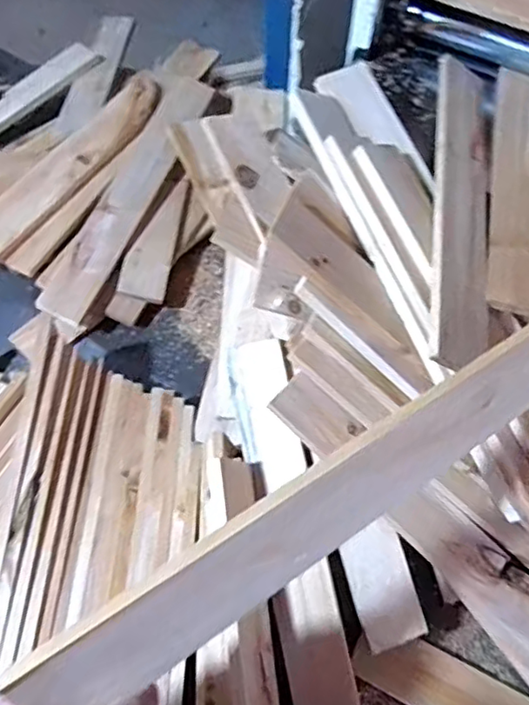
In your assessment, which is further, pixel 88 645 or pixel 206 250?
pixel 206 250

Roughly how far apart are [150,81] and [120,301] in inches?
16.58

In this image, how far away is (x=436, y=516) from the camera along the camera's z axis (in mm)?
643

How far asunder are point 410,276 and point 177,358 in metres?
0.410

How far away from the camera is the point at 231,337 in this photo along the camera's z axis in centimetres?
71.2

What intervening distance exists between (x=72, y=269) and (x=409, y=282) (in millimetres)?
515

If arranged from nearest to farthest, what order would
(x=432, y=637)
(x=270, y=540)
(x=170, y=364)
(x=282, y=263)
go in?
(x=270, y=540) < (x=282, y=263) < (x=432, y=637) < (x=170, y=364)

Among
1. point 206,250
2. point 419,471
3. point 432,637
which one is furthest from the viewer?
point 206,250

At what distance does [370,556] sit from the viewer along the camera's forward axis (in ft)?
2.099

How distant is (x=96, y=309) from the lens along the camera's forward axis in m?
0.893

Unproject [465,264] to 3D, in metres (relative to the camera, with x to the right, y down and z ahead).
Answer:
(0.215, -0.094, 0.622)

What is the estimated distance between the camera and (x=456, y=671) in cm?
65.6

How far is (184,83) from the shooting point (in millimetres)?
1027

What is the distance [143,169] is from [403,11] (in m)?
0.449

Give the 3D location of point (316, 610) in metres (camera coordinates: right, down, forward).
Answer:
(0.055, 0.274, 0.615)

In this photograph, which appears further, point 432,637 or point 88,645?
point 432,637

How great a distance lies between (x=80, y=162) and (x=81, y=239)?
0.447 feet

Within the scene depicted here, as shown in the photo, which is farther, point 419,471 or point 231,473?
point 231,473

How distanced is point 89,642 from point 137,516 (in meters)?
0.335

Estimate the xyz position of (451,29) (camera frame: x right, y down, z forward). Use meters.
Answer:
(0.265, -0.458, 0.837)

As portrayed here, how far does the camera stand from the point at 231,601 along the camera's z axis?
1.308 ft

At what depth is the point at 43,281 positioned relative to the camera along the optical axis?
87.4 cm

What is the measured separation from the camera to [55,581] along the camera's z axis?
642 mm
